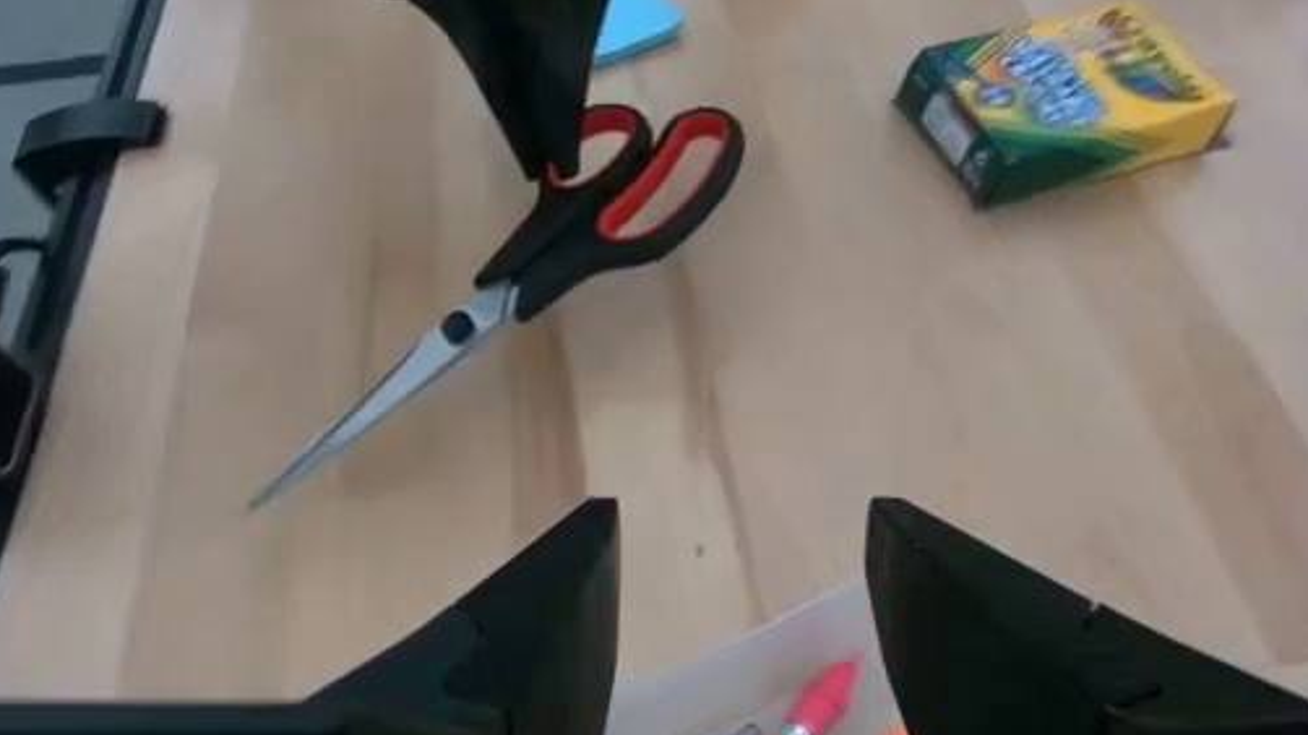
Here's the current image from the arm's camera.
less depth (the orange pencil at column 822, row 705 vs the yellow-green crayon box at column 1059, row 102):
the orange pencil
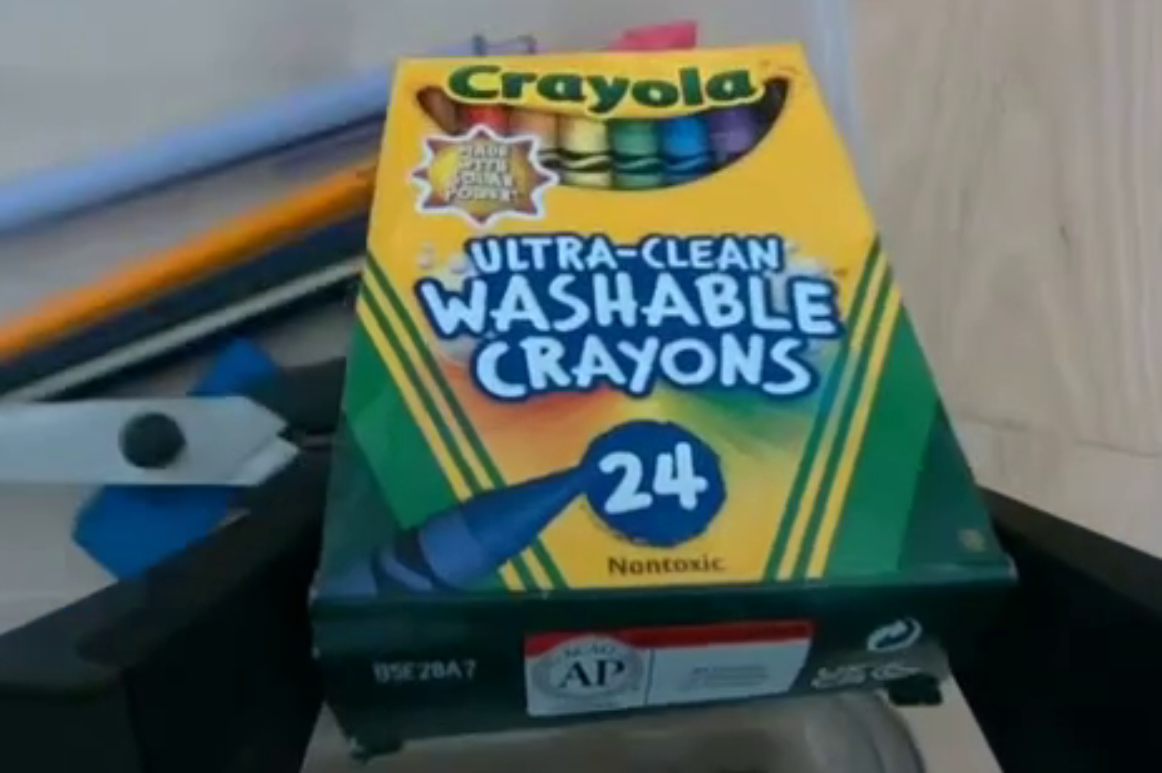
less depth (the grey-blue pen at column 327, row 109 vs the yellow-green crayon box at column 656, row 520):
the yellow-green crayon box
